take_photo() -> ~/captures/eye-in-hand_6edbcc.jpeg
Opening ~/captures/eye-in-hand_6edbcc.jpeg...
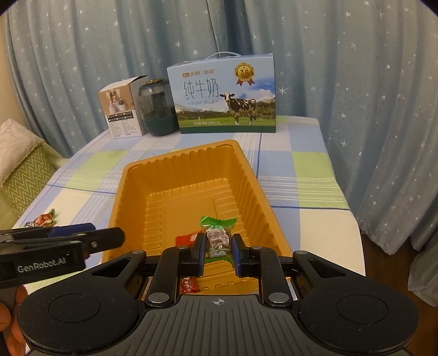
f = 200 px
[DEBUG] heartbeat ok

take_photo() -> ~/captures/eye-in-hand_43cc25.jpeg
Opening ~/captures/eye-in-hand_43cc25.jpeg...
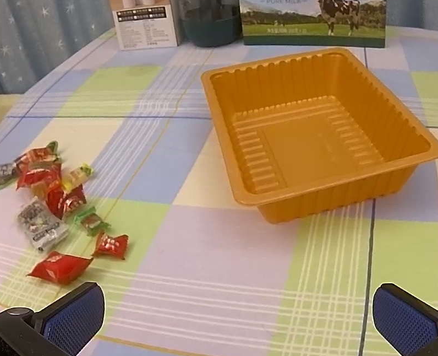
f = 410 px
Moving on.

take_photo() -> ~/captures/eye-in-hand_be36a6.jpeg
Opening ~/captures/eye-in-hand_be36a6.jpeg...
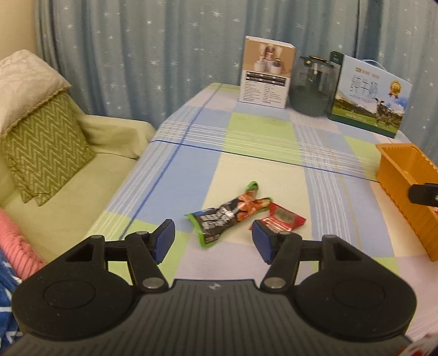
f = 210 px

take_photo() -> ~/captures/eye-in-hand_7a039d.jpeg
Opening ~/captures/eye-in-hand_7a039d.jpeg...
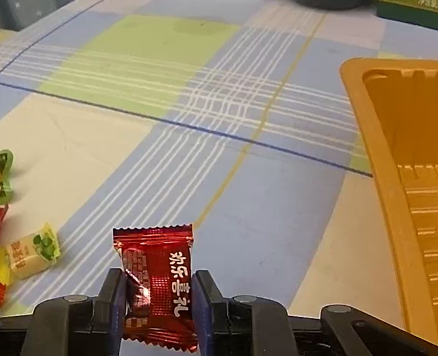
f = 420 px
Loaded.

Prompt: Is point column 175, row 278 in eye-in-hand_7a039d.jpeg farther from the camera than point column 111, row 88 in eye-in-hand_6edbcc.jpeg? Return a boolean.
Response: False

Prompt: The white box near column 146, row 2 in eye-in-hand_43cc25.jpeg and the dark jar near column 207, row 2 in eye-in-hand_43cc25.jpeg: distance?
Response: Roughly 5.1 inches

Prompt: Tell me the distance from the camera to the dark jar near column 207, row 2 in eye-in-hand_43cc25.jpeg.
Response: Roughly 29.5 inches

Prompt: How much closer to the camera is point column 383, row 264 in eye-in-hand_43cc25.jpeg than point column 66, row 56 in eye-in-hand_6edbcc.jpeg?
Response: 11.1 inches

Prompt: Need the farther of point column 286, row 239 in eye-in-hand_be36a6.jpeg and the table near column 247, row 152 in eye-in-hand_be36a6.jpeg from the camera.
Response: The table near column 247, row 152 in eye-in-hand_be36a6.jpeg

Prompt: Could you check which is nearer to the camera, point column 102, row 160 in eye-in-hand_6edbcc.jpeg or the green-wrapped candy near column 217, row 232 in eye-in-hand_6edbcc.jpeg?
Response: The green-wrapped candy near column 217, row 232 in eye-in-hand_6edbcc.jpeg

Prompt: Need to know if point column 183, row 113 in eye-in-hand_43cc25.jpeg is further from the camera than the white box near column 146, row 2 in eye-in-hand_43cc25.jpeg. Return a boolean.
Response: False

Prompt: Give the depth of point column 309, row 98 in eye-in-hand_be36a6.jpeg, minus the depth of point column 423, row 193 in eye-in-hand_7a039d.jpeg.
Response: 9.9 inches

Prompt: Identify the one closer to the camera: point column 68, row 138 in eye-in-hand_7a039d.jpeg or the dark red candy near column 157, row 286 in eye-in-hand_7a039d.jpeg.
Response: The dark red candy near column 157, row 286 in eye-in-hand_7a039d.jpeg

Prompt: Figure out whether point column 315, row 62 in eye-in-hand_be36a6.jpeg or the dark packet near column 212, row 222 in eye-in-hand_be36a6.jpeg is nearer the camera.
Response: The dark packet near column 212, row 222 in eye-in-hand_be36a6.jpeg

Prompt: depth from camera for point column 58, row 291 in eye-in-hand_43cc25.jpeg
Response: Roughly 15.3 inches

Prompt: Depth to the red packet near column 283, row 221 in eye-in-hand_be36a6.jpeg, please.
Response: Roughly 8.5 inches

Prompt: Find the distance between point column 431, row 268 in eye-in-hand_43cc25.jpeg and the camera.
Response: Roughly 13.6 inches

